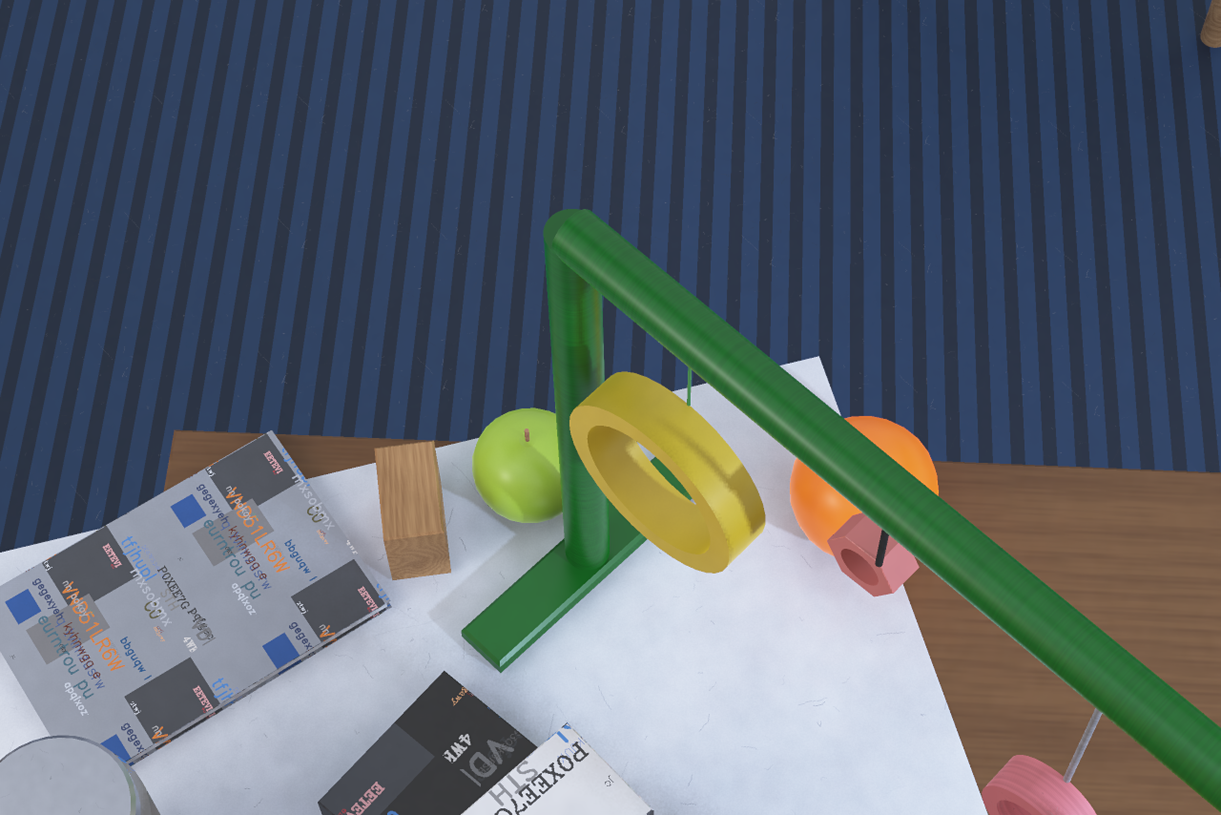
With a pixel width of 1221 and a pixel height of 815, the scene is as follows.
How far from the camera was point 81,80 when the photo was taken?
7.742 ft

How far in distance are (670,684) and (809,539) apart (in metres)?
0.108

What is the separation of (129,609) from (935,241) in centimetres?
122.9

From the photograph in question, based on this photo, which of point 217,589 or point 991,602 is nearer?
point 991,602

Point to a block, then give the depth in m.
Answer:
(412, 511), 1.179 m

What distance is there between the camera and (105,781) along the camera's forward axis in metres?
1.001

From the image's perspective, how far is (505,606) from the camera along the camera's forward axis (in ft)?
3.916

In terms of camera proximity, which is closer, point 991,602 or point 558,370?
point 991,602

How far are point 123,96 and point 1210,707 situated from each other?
4.973 ft

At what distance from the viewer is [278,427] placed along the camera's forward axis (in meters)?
2.149

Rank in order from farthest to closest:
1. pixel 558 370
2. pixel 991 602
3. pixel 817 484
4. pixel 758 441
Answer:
pixel 758 441
pixel 817 484
pixel 558 370
pixel 991 602

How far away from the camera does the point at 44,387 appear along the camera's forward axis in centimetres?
217.4

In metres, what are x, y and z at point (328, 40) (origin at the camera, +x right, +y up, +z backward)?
(-0.300, 0.391, -2.382)

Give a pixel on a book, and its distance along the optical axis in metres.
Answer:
(185, 604), 1.200 metres

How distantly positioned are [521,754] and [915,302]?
3.818 feet

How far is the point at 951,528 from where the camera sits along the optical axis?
0.860m

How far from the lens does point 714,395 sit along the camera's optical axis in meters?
1.270

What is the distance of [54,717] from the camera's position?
1.169m

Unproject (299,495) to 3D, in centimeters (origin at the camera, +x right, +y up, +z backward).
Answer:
(-17.2, -4.9, -123.2)
